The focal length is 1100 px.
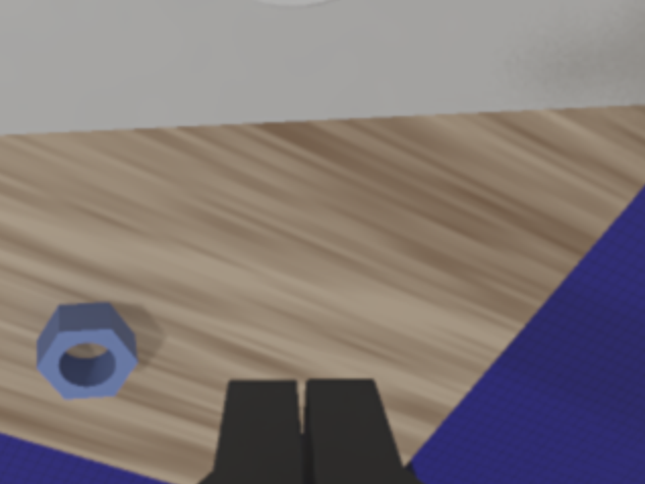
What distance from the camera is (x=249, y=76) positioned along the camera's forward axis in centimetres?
28.9

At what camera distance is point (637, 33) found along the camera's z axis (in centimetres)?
30.6

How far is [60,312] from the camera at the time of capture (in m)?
0.314

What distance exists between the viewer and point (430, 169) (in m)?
0.318

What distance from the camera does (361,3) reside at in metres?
0.284

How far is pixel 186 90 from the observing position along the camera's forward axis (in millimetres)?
287

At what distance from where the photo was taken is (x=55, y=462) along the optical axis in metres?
1.157

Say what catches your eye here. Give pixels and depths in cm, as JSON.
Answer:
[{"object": "nut", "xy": [94, 369], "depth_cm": 32.6}]

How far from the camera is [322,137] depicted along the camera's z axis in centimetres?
30.5
